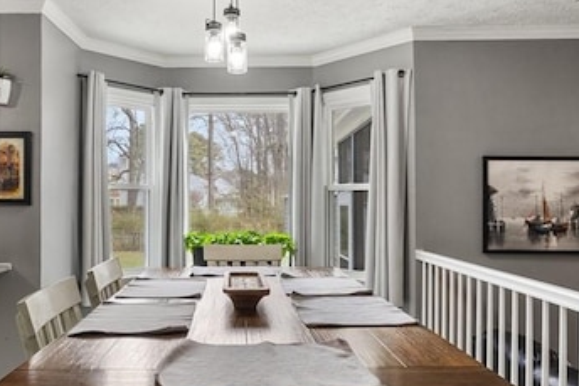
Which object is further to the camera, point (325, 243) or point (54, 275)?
point (325, 243)

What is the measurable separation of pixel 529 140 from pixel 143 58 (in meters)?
2.95

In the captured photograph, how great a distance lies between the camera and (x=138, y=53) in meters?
4.79

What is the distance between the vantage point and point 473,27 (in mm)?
4442

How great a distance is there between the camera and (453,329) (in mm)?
3797

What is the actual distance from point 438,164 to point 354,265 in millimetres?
1047

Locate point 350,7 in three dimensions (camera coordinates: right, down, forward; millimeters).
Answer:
(376, -1158, 4003)

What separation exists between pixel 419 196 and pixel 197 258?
1748 mm

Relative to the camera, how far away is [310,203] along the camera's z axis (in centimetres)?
482

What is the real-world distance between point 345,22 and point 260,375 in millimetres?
3412

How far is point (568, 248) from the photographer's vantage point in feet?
14.5

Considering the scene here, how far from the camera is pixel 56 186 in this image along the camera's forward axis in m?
3.81

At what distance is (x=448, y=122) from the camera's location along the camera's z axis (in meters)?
4.44

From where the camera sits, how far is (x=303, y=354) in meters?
1.45

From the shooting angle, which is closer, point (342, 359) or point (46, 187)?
point (342, 359)

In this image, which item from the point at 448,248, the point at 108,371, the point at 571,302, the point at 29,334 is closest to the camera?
the point at 108,371

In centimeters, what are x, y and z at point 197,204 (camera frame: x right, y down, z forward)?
(-77, 10, 501)

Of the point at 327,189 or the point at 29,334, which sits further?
the point at 327,189

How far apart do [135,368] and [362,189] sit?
11.7 feet

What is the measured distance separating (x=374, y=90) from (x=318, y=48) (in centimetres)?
65

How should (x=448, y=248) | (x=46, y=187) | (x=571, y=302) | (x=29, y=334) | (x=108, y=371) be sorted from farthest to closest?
1. (x=448, y=248)
2. (x=46, y=187)
3. (x=571, y=302)
4. (x=29, y=334)
5. (x=108, y=371)

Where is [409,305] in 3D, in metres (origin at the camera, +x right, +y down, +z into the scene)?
(0.84, 0.80, 4.30)

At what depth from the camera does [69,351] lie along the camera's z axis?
1500 millimetres
